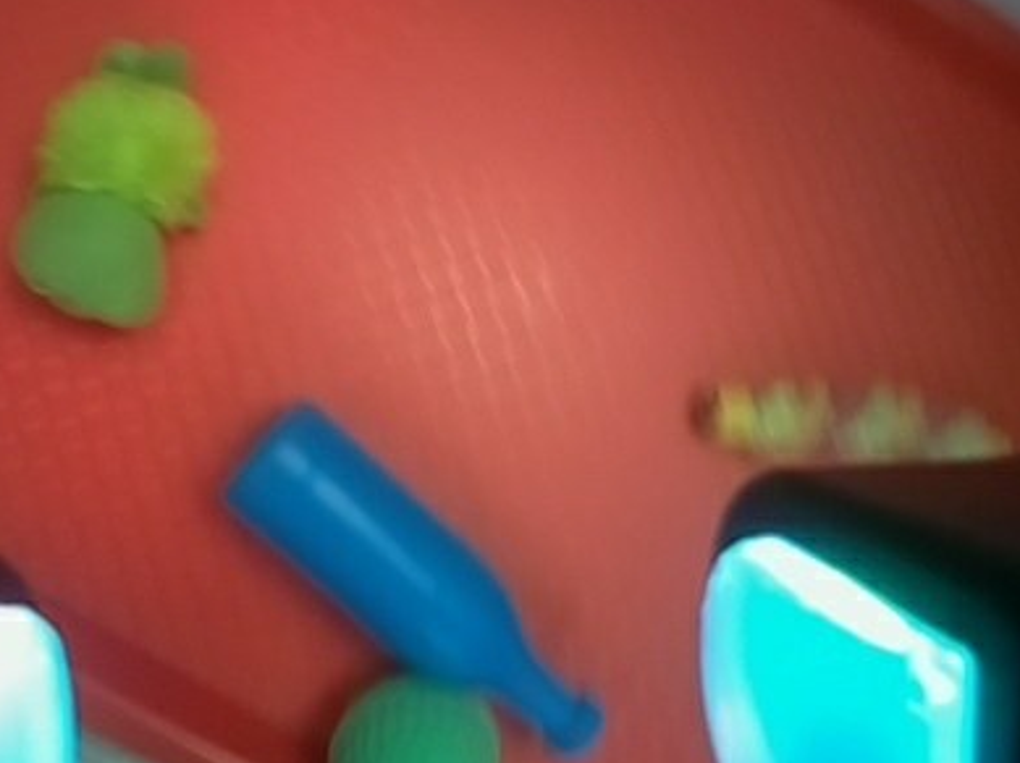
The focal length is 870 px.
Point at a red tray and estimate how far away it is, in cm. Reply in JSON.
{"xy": [604, 132], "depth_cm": 24.4}
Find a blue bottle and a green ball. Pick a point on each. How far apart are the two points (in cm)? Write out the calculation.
Blue bottle: at (313, 494), depth ≈ 19.6 cm
Green ball: at (418, 748), depth ≈ 19.0 cm
Offset across the image ≈ 6.1 cm
Depth offset = 19.6 - 19.0 = 0.6 cm
Total distance = sqrt(offset across the image^2 + depth offset^2) = sqrt(6.1^2 + 0.6^2) = 6.1 cm
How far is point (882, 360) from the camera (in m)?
0.24
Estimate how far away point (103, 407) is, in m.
0.22
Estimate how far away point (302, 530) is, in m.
0.20
